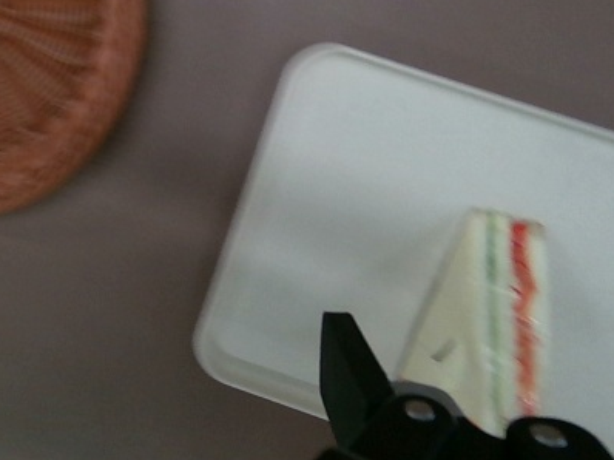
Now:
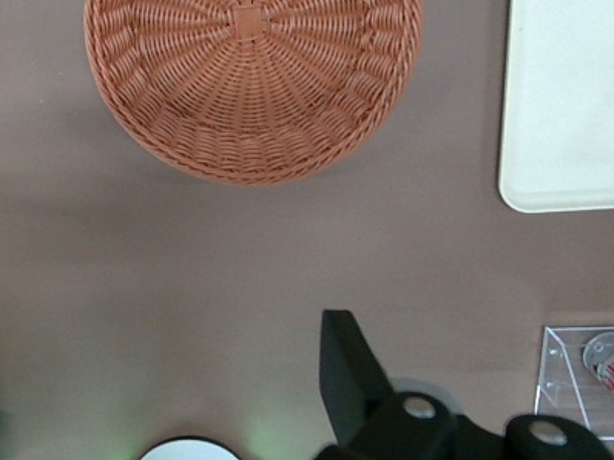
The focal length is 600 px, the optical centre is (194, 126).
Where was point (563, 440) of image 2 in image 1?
on the gripper
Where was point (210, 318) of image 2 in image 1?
out of view
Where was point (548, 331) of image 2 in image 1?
out of view
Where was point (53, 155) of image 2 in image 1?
out of view
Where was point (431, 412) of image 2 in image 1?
on the gripper
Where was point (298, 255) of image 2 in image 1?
out of view
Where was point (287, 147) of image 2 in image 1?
out of view
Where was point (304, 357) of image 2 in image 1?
out of view
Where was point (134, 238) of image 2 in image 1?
out of view
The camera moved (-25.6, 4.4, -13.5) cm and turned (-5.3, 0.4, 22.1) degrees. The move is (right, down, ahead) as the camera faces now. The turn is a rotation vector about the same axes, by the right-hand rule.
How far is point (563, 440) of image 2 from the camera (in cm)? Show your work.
Same point in image 1: it moves with the camera, so can't triangulate
Depth ≈ 9.2 cm
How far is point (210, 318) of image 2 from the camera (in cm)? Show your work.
Same point in image 1: out of view, so can't triangulate
Depth ≈ 66.2 cm
